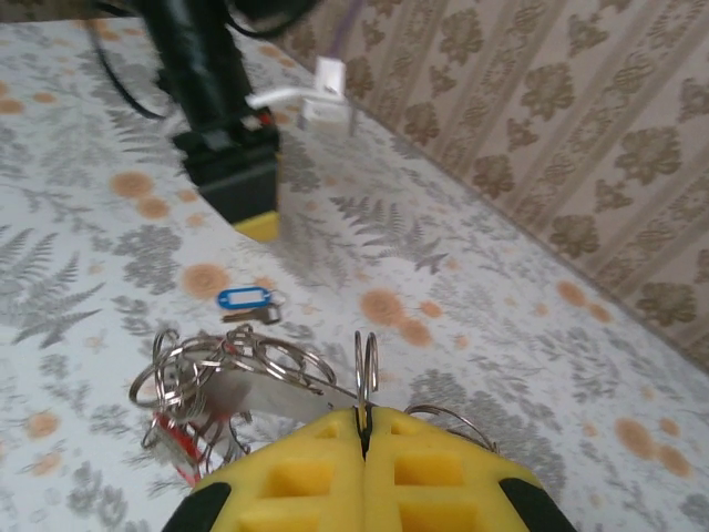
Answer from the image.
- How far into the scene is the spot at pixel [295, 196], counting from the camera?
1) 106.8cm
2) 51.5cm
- 2
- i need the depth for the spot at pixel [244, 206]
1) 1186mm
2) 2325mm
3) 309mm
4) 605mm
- 3
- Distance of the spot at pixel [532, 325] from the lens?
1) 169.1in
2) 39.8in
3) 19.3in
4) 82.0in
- 3
